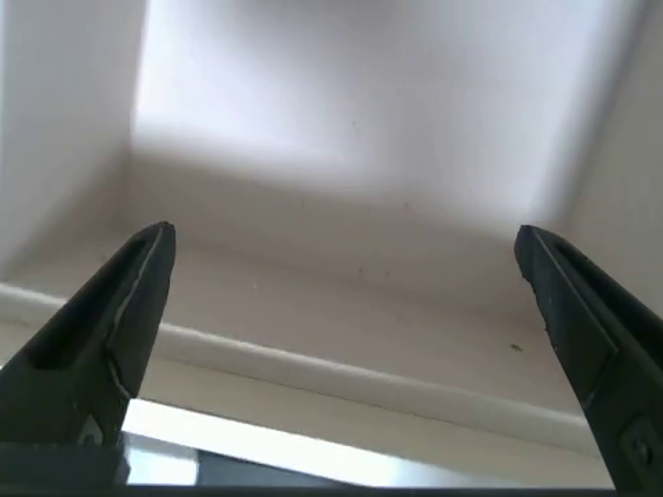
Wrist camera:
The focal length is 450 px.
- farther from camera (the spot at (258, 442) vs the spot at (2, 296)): the spot at (2, 296)
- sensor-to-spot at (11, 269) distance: 23.6 cm
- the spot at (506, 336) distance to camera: 30.8 cm
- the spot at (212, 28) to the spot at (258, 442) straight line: 27.4 cm
